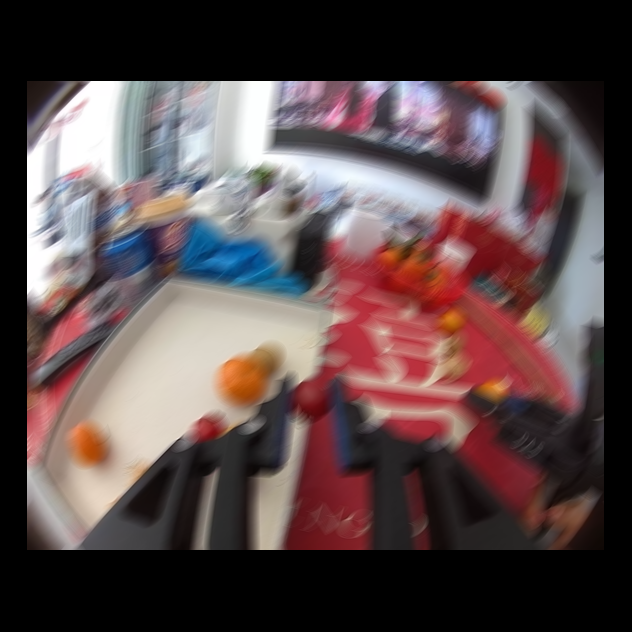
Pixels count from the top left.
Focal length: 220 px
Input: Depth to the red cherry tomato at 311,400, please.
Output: 4.2 in.
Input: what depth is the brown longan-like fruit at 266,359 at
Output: 7.1 in.
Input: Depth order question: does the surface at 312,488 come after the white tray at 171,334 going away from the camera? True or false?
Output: False.
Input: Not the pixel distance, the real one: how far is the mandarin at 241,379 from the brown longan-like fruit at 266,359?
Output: 1.4 in.
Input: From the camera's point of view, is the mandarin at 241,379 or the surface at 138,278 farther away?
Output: The surface at 138,278.
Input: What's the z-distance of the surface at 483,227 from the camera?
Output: 38.8 in.
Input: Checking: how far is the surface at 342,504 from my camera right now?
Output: 4.7 in.
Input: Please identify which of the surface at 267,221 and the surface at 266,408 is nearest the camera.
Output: The surface at 266,408.
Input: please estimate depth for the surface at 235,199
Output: 9.4 in.
